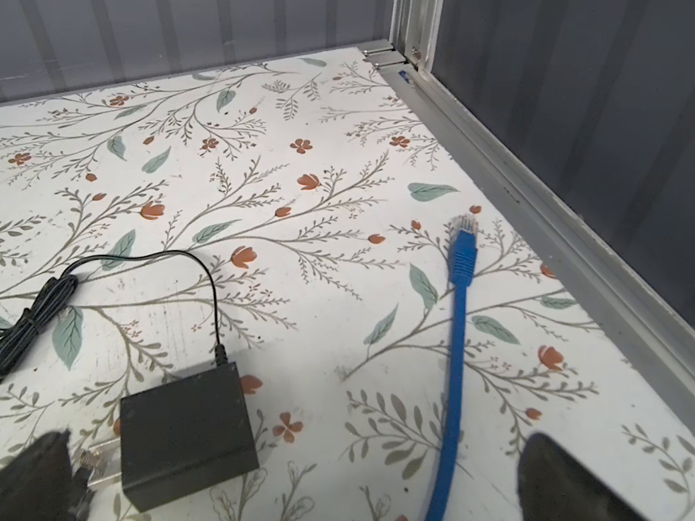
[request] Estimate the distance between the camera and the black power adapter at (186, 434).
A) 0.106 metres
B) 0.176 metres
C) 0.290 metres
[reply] B
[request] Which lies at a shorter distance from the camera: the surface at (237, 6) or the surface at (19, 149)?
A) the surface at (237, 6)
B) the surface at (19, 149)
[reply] B
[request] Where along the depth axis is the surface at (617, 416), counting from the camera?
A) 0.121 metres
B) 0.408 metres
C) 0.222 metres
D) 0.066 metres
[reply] C
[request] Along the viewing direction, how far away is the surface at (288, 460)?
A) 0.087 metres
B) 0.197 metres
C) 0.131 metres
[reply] B
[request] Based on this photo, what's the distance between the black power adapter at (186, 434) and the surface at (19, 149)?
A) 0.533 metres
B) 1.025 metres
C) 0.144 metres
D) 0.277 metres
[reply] D
